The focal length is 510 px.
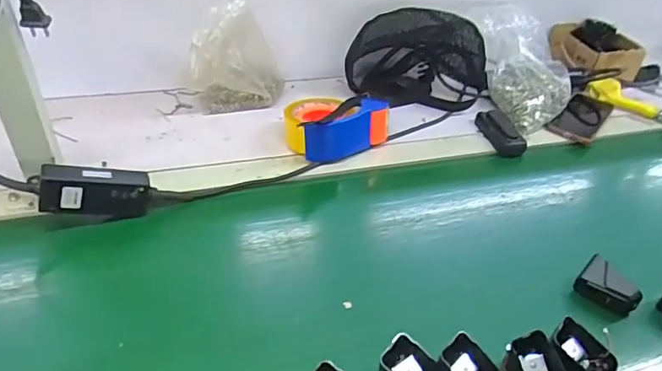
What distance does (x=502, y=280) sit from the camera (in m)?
0.641

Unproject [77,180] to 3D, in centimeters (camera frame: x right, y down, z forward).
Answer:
(-28.8, -0.6, 58.9)

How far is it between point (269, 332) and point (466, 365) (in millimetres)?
296

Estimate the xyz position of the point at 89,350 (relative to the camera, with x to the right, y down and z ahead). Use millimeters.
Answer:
(-294, 201, 625)

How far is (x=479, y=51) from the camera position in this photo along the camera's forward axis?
0.874 m

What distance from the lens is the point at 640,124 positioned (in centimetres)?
93.9

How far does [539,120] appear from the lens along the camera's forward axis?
34.00 inches

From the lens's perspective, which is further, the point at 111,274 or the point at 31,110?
the point at 111,274

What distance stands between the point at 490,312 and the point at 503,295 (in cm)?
2.8

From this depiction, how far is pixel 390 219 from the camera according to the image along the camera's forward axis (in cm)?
67.7

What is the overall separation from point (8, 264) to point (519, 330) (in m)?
0.610

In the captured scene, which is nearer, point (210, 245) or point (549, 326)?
point (549, 326)

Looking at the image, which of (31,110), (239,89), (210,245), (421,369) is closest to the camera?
(421,369)

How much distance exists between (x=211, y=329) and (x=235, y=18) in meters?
0.454

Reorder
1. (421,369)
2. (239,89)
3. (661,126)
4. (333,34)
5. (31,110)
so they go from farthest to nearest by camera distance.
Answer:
(333,34) → (661,126) → (239,89) → (31,110) → (421,369)

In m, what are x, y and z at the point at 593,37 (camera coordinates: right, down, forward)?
(0.544, -0.307, 1.036)

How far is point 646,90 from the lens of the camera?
1.030 metres

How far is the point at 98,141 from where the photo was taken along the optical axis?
0.763 metres

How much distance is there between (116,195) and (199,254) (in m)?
0.139

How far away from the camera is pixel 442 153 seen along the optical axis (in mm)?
827

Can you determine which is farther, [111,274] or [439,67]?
[439,67]

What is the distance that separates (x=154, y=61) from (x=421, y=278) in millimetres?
631

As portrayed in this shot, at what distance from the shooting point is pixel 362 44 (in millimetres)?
868
